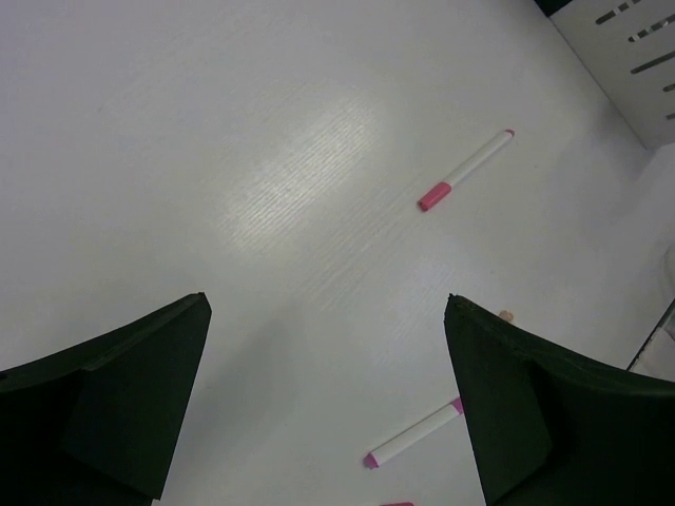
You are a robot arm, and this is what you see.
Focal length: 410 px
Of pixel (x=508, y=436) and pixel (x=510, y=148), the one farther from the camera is pixel (x=510, y=148).
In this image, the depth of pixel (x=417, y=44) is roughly 375 mm.
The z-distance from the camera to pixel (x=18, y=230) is 278 mm.
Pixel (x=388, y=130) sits 364 mm from the camera.
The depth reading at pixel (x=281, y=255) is 332 mm.
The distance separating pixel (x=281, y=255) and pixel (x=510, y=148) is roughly 251 mm.
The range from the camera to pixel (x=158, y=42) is 308 mm.
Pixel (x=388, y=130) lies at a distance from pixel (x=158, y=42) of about 194 mm.
